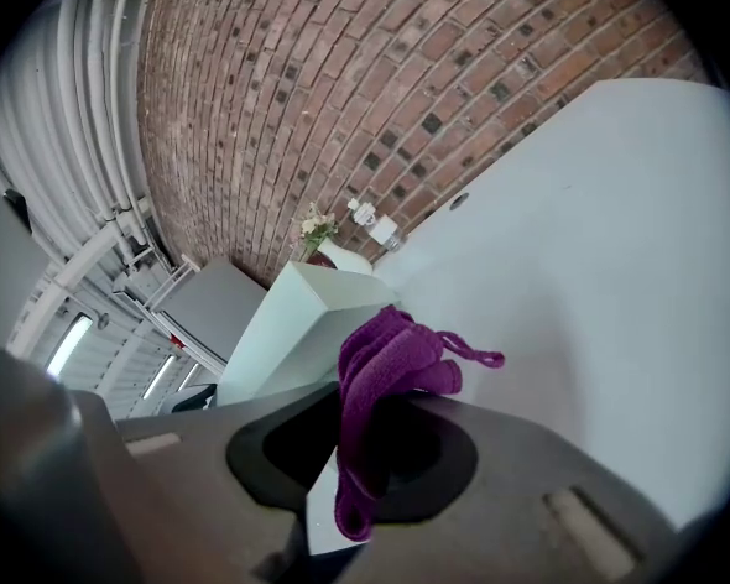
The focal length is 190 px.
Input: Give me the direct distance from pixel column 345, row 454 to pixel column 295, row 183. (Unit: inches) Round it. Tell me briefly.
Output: Close to 29 in.
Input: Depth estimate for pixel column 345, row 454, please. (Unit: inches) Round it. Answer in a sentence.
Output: That's 3 in.
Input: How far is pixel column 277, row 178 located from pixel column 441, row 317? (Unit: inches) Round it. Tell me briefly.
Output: Straight line: 29 in.
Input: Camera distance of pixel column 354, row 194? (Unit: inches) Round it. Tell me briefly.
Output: Depth: 22 in.
